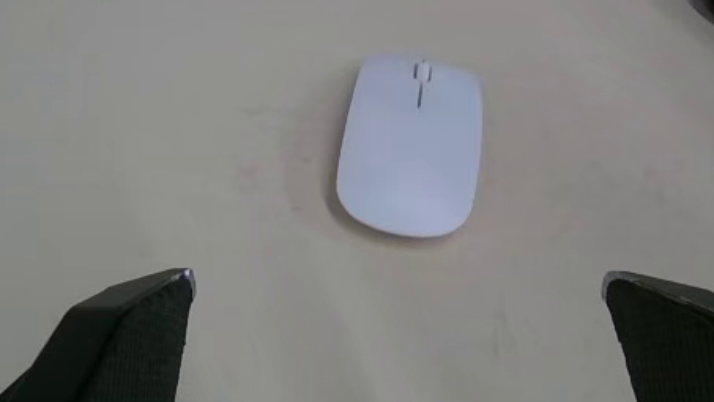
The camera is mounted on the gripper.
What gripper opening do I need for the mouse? 2.2 inches
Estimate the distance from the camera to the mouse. 10.1 inches
